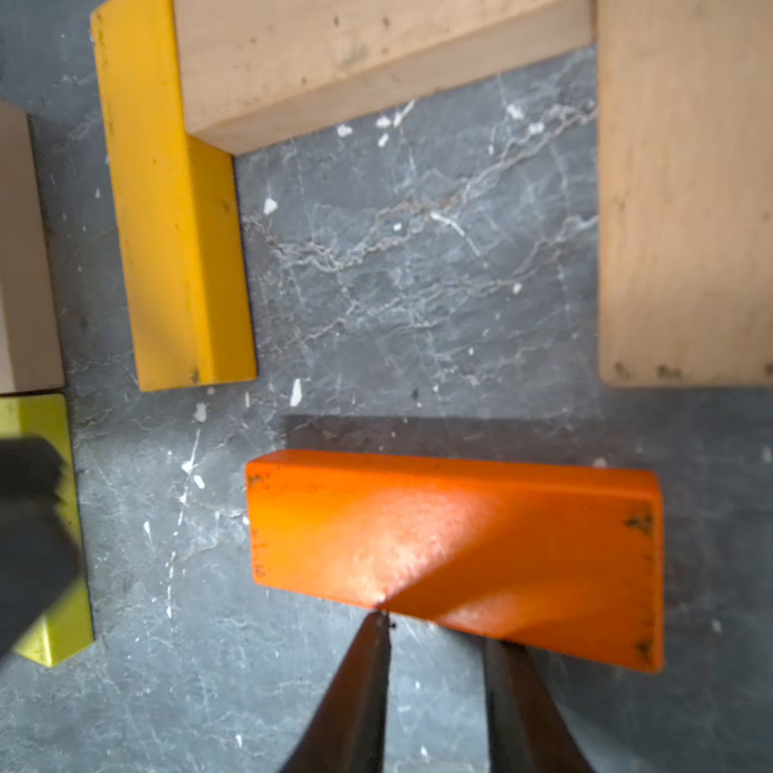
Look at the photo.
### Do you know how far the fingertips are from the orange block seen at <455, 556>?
1 inch

